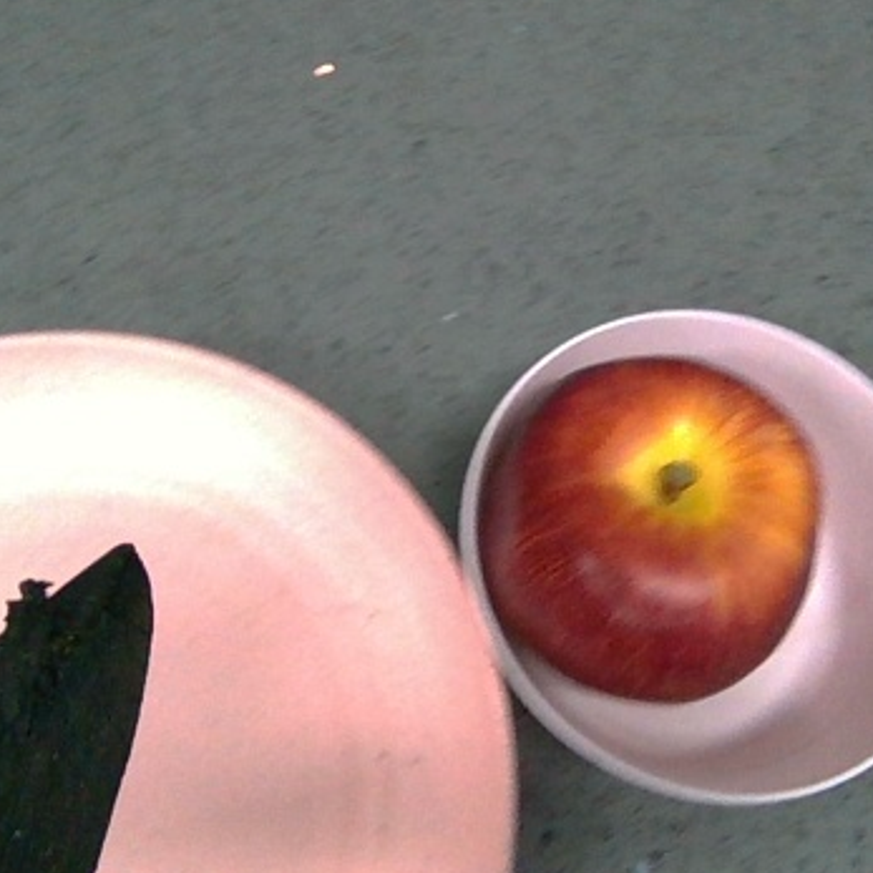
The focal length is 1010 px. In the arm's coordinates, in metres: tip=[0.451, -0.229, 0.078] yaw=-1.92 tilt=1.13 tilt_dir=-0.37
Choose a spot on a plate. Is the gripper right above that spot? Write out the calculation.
Plate: pixel (315, 818)
Where the gripper would land: (467, 861)
Gap right in the image ≈ -0.036 m
Gap up in the image ≈ 0.011 m
Image right, in the arm's axes = (cos(yaw), sin(yaw)) = (cos(-1.92), sin(-1.92)) = (-0.342, -0.940)
Image up, in the arm's axes = (-sin(yaw), cos(yaw)) = (0.940, -0.342)
Move = gap right × image right + gap up × image up = -0.036 × (-0.342, -0.940) + 0.011 × (0.940, -0.342) = (0.023, 0.030) m
New position = tip + move = (0.451, -0.229) + (0.023, 0.030) = (0.474, -0.199) m
Length of the move = √(0.023² + 0.030²) = 0.038 m
Lined up (within 0.02 m)? 0.038 ≥ 0.02, so no
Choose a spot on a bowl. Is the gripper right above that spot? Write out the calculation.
Bowl: pixel (861, 662)
Where the gripper would land: (467, 861)
Gap right in the image ≈ 0.097 m
Gap up in the image ≈ 0.046 m
Image right, in the arm's axes = (cos(yaw), sin(yaw)) = (cos(-1.92), sin(-1.92)) = (-0.342, -0.940)
Image up, in the arm's axes = (-sin(yaw), cos(yaw)) = (0.940, -0.342)
Move = gap right × image right + gap up × image up = 0.097 × (-0.342, -0.940) + 0.046 × (0.940, -0.342) = (0.010, -0.107) m
New position = tip + move = (0.451, -0.229) + (0.010, -0.107) = (0.461, -0.336) m
Length of the move = √(0.010² + (-0.107)²) = 0.107 m
Lined up (within 0.02 m)? 0.107 ≥ 0.02, so no
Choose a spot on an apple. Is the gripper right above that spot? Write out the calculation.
Apple: pixel (650, 504)
Where the gripper would land: (467, 861)
Gap right in the image ≈ 0.035 m
Gap up in the image ≈ 0.062 m
Image right, in the arm's axes = (cos(yaw), sin(yaw)) = (cos(-1.92), sin(-1.92)) = (-0.342, -0.940)
Image up, in the arm's axes = (-sin(yaw), cos(yaw)) = (0.940, -0.342)
Move = gap right × image right + gap up × image up = 0.035 × (-0.342, -0.940) + 0.062 × (0.940, -0.342) = (0.046, -0.054) m
New position = tip + move = (0.451, -0.229) + (0.046, -0.054) = (0.497, -0.283) m
Length of the move = √(0.046² + (-0.054)²) = 0.071 m
Lined up (within 0.02 m)? 0.071 ≥ 0.02, so no
